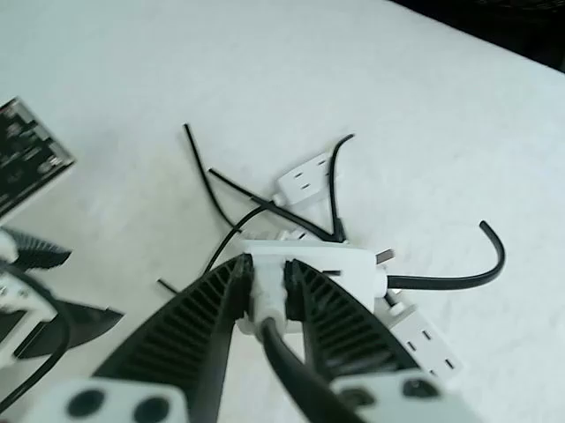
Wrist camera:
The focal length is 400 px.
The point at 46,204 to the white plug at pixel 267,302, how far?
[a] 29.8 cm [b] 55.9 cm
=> [a] 29.8 cm
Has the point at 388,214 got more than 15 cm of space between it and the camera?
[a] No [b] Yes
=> [b] Yes
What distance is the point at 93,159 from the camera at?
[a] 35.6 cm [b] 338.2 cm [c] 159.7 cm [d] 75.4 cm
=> [a] 35.6 cm
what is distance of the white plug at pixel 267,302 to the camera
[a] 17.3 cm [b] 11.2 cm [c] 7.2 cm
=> [b] 11.2 cm
